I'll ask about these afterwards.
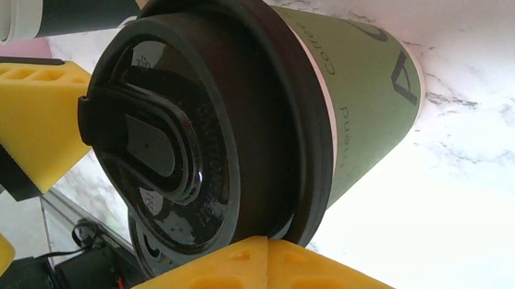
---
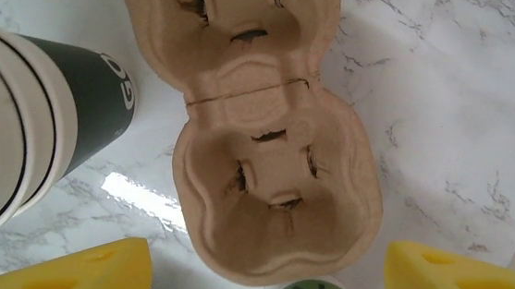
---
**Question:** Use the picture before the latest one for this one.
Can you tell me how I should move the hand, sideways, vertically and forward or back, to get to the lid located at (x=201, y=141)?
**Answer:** Left by 1.6 centimeters / up by 3.0 centimeters / forward by 0.6 centimeters.

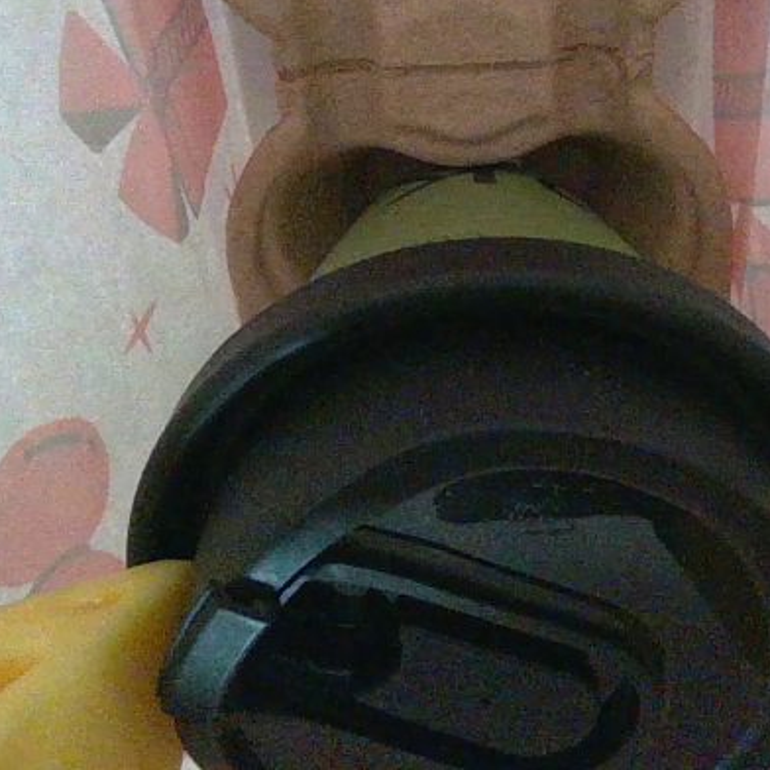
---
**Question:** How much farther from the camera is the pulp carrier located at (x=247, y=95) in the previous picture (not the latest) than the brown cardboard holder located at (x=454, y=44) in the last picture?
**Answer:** 4.1 centimeters.

